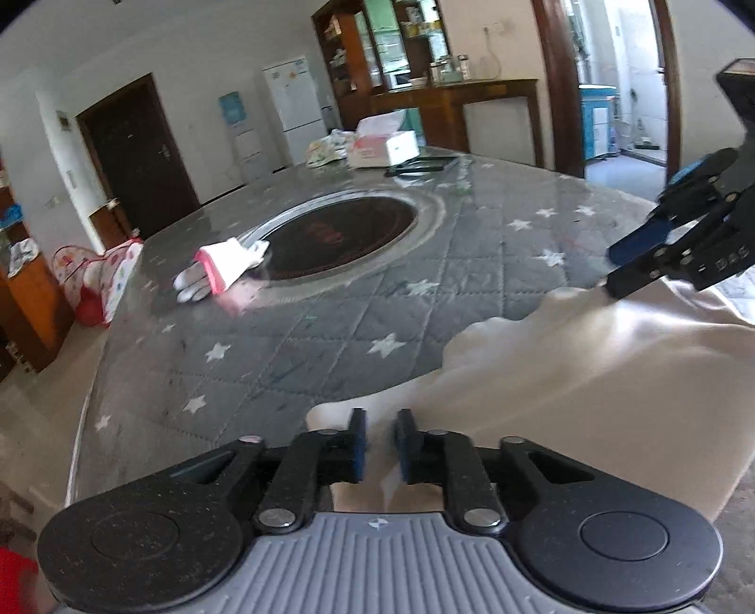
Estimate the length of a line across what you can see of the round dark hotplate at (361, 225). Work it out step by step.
Real span ~ 19.9 cm
Edge pixels: (265, 258), (414, 208)
Apparent span = sqrt((414 - 265)**2 + (258 - 208)**2) = 157 px
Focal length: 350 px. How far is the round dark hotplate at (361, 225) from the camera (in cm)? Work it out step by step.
Depth = focal length * real span / apparent span = 350 * 19.9 / 157 = 44.4 cm
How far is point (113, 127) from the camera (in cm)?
267.7
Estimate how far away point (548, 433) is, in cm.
14.4
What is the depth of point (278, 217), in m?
0.540
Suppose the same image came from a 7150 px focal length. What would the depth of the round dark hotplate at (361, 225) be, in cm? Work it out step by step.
Depth = focal length * real span / apparent span = 7150 * 19.9 / 157 = 906.3 cm
